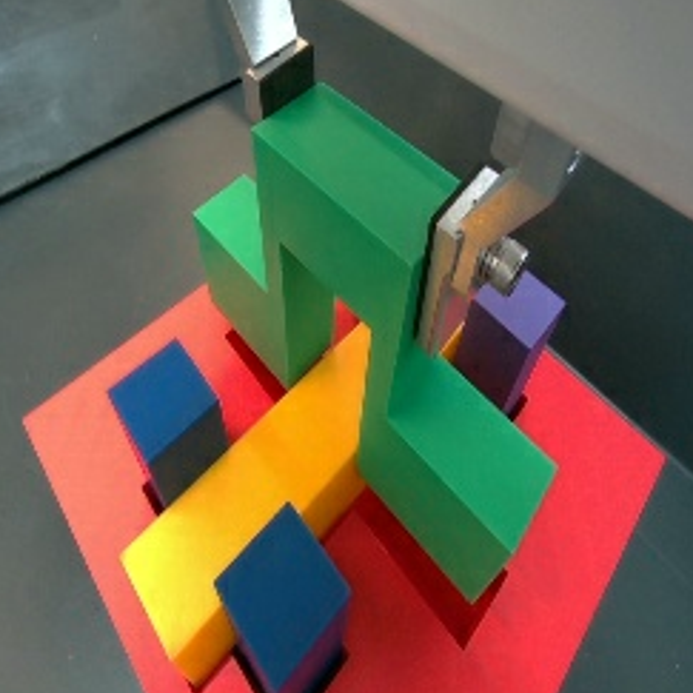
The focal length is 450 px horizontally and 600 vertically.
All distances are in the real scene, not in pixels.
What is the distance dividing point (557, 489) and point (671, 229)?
0.137 metres

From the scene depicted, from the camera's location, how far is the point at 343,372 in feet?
0.669

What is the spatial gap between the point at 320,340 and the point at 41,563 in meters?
0.178

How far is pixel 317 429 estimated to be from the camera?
0.189 meters

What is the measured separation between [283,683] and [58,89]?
42.3cm

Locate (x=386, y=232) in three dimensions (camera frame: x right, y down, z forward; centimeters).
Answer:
(1.0, -2.1, 11.0)

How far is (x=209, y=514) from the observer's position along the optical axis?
0.552ft

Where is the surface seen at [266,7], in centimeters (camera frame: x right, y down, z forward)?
(-2.3, -7.3, 12.5)

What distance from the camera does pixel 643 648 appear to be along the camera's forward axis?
0.777 ft

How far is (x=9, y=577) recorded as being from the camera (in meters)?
0.228

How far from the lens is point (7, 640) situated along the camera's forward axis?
215mm

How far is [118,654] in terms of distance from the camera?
21.6 cm

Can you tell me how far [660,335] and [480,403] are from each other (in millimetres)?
193

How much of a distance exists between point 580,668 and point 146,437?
0.746ft

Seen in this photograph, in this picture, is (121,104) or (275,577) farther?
(121,104)

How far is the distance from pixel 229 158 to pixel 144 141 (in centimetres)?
8.5

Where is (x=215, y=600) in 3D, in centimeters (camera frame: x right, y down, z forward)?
(-4.6, 6.7, 15.4)

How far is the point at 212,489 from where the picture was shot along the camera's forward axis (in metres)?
0.173

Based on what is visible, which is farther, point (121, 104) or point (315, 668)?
point (121, 104)

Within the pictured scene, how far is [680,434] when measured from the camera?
0.286 meters

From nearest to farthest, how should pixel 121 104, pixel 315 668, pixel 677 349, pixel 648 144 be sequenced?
pixel 648 144
pixel 315 668
pixel 677 349
pixel 121 104

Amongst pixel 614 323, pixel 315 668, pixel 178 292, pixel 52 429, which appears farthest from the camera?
pixel 178 292

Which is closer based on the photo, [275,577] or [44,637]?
[275,577]
